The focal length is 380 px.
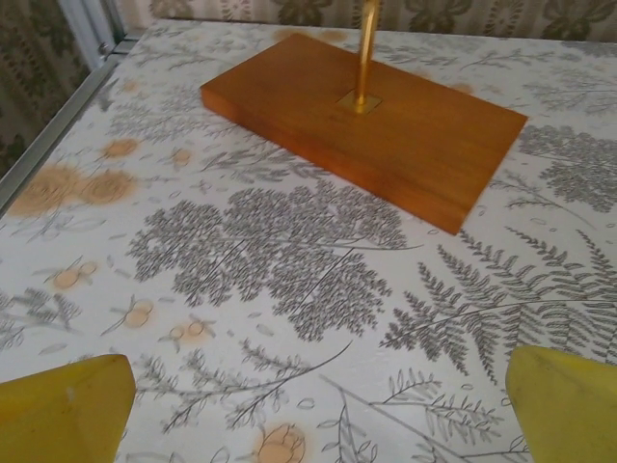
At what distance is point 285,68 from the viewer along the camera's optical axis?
302 millimetres

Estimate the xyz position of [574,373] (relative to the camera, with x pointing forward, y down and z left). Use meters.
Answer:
(0.073, 0.028, -0.052)

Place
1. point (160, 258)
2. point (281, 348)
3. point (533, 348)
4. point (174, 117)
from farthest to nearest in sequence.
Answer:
point (174, 117) > point (160, 258) > point (281, 348) > point (533, 348)

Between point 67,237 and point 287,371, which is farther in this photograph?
point 67,237

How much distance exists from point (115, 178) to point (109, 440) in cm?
19.8

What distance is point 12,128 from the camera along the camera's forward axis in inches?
12.19

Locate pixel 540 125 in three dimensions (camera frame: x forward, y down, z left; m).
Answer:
(0.291, -0.083, -0.179)

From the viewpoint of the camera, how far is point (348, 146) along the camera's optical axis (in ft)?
0.806

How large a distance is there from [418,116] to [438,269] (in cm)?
12.0

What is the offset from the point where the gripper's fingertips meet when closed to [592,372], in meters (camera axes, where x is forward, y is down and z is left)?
(-0.020, -0.006, -0.054)

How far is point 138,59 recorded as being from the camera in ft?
1.130

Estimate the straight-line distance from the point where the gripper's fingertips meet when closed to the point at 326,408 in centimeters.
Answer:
7.8

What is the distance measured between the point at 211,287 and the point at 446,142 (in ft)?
0.577

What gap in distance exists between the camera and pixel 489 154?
242 mm

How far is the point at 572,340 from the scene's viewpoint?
0.181 meters

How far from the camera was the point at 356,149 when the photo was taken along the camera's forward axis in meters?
0.243

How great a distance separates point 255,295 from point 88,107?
8.72 inches

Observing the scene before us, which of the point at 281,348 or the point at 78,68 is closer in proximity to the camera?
the point at 281,348

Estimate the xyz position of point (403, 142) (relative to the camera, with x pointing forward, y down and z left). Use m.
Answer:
(0.248, -0.059, -0.061)

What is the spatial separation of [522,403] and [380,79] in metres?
0.263

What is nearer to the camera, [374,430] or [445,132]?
[374,430]

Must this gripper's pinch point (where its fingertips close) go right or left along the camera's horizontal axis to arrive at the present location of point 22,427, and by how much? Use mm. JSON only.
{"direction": "left", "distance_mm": 50}

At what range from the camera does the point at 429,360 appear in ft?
0.570

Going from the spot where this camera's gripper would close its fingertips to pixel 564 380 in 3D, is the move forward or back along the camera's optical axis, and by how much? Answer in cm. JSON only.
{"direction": "back", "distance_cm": 2.1}

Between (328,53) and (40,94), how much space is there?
10.49 inches

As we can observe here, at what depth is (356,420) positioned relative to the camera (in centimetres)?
15.7

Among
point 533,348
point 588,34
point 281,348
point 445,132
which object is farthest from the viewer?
point 588,34
